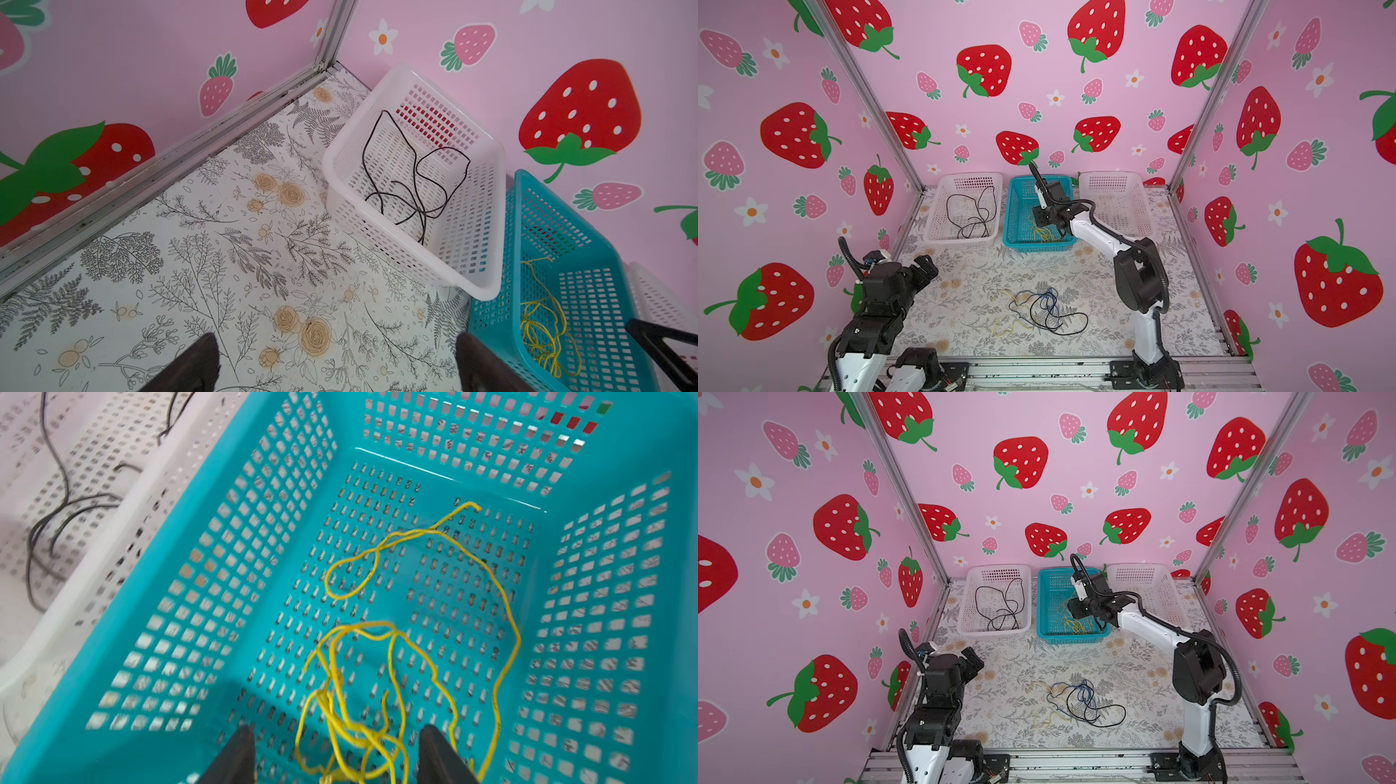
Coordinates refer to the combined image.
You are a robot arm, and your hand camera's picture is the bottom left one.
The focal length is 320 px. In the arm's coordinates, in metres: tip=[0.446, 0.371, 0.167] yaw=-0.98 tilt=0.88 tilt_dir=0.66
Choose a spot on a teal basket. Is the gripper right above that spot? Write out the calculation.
Teal basket: pixel (696, 582)
Spot straight below the gripper: (351, 726)
Gap right in the picture ≈ 0.159 m
Gap up in the picture ≈ 0.057 m
Picture right, in the arm's axes = (cos(yaw), sin(yaw)) = (cos(-0.98), sin(-0.98)) = (0.557, -0.830)
Picture up, in the arm's axes = (-sin(yaw), cos(yaw)) = (0.830, 0.557)
Move = gap right * picture right + gap up * picture up = 0.159 * (0.557, -0.830) + 0.057 * (0.830, 0.557) = (0.136, -0.100) m
Target = tip + move = (0.446, 0.371) + (0.136, -0.100) = (0.582, 0.271) m
Length of the move = sqrt(0.136^2 + (-0.100)^2) = 0.169 m
Lined up (within 0.02 m)? 0.169 >= 0.02, so no
